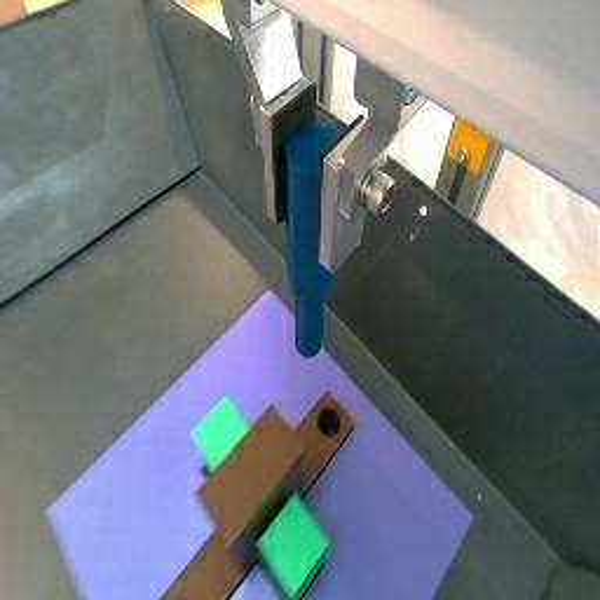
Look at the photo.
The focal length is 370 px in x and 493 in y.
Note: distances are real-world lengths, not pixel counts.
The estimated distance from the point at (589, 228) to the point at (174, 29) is 20.0 inches.
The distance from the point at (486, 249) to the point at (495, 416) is 4.5 inches.
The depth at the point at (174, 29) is 19.0 inches.
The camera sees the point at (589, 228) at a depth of 13.3 inches.
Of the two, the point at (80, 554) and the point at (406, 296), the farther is the point at (406, 296).
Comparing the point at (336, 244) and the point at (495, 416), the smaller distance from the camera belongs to the point at (336, 244).
